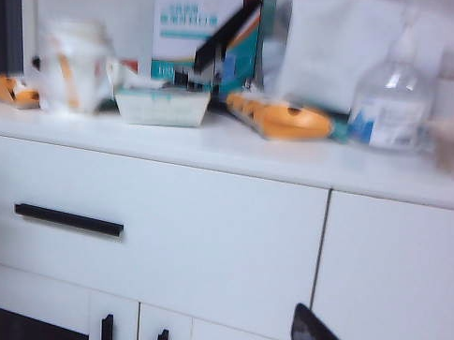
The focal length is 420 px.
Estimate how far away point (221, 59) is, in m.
0.75
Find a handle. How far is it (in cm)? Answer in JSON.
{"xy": [60, 217], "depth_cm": 53.7}
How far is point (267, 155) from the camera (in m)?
0.47
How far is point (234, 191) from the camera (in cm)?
46.4
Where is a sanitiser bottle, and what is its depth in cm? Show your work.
Location: (390, 110)
Edge pixels: (381, 147), (415, 12)
Size in the image = √((415 − 381)² + (147 − 12)²) = 139 px
True size ≈ 15.9 cm
Distance = focal length × true size / size in the image = 420 × 15.9 / 139 = 48.0 cm
